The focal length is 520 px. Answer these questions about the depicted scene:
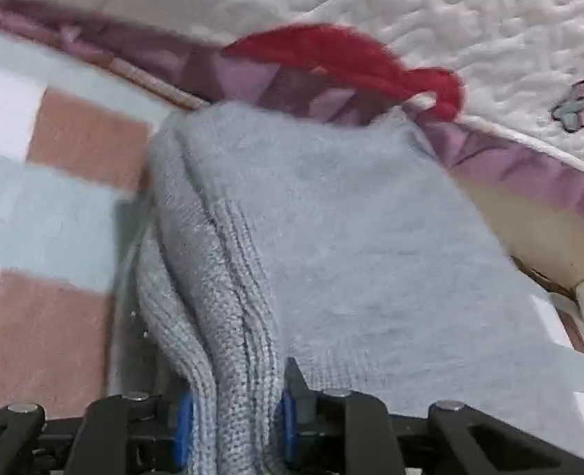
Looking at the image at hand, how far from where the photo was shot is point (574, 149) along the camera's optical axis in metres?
0.478

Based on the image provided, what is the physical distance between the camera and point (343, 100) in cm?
38.0

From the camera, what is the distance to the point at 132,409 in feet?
0.322

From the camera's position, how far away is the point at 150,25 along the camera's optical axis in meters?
0.302

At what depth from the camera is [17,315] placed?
0.667 feet

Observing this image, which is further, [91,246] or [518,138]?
[518,138]

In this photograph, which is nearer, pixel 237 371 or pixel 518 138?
pixel 237 371

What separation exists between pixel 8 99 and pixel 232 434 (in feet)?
0.903

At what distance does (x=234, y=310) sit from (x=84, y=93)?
24.3cm

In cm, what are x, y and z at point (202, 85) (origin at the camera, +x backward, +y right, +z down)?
(-34.3, -6.0, -10.4)

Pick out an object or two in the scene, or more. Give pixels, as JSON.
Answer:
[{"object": "grey sweater", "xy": [316, 253]}]

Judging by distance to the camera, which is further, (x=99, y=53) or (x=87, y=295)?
(x=99, y=53)

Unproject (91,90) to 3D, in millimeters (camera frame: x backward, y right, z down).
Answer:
(-322, -132, -100)

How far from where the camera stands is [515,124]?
43.8cm

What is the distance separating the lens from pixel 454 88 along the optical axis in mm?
397

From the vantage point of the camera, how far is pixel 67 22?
284mm

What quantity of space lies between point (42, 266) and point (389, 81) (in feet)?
0.913

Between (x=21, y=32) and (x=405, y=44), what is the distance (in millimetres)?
265
